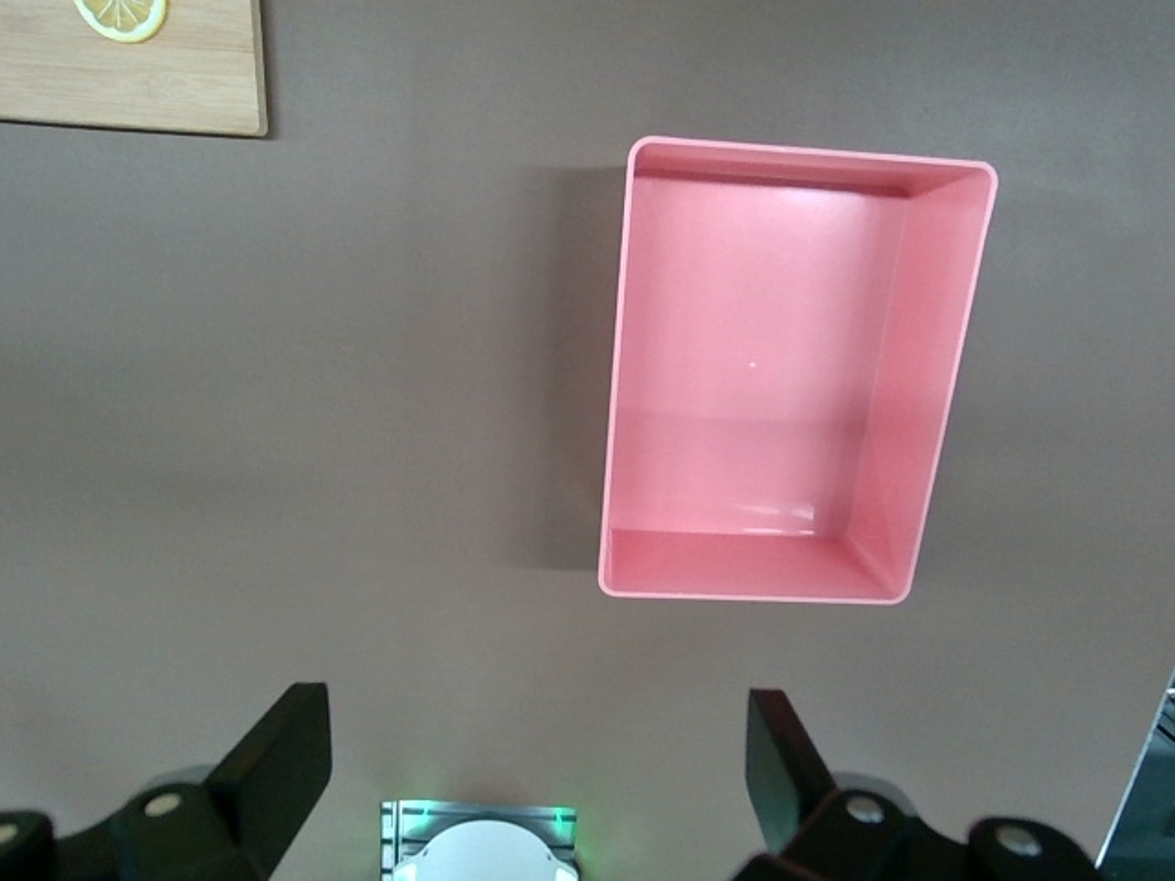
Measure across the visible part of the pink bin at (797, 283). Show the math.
Physical size ≈ 25.2 cm
Edges: (613, 364), (951, 390)
Size in the image = √((951 − 613)² + (390 − 364)²) = 339 px
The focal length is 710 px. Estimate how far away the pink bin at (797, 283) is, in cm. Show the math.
Depth = focal length × physical size ÷ size in the image = 710 × 25.2 ÷ 339 = 52.8 cm
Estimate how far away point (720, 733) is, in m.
0.69
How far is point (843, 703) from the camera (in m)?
0.69
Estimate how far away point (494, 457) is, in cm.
60.1
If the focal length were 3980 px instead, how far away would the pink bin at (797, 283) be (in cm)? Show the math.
Depth = focal length × physical size ÷ size in the image = 3980 × 25.2 ÷ 339 = 295.9 cm
